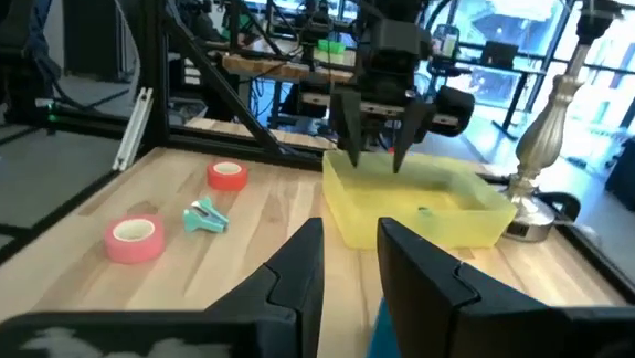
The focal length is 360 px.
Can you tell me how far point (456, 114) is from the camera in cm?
37.8

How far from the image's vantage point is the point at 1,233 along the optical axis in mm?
1646

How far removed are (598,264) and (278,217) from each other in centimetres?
46.4

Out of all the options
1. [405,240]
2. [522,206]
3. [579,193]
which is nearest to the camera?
[405,240]

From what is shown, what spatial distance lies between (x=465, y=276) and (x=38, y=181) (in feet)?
8.474

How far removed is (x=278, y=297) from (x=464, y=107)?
356 millimetres

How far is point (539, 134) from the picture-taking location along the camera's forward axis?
20.77 inches

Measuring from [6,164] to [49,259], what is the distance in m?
2.433

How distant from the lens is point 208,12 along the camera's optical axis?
205.7 cm

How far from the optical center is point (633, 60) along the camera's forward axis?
3626 mm

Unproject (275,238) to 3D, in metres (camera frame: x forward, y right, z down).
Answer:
(0.472, -0.054, 0.077)

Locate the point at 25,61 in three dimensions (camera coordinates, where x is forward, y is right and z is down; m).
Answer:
(0.634, -0.514, -0.207)

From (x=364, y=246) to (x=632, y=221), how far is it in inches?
119.67

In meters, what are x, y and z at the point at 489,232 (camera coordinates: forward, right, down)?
(0.505, 0.245, 0.076)

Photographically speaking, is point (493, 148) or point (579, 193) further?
point (493, 148)

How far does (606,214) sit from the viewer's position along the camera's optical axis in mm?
2596

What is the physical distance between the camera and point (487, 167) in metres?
0.807

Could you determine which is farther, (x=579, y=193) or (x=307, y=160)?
(x=579, y=193)

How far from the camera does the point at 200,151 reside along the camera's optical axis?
2.210 feet

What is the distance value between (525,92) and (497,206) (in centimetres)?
399.0

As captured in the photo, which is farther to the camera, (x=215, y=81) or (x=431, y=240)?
(x=215, y=81)

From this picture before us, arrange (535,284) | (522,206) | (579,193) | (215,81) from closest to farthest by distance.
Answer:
(535,284) → (522,206) → (215,81) → (579,193)

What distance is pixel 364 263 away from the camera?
45.2 cm
